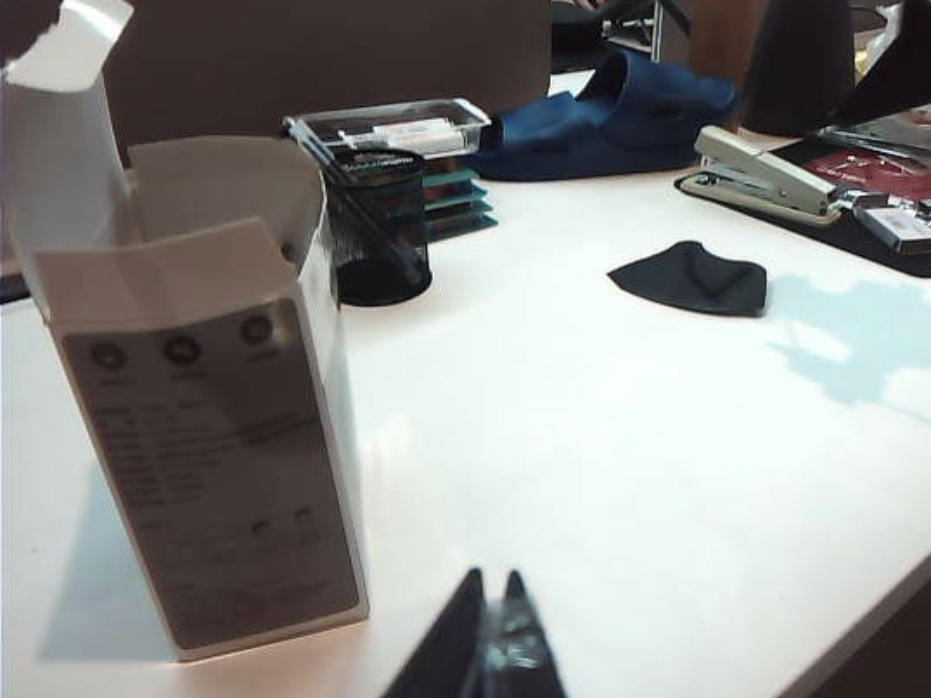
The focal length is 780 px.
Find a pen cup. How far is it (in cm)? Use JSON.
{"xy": [374, 205], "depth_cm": 57.5}
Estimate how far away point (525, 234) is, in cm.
71.8
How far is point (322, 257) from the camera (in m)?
0.330
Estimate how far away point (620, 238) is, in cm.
71.3
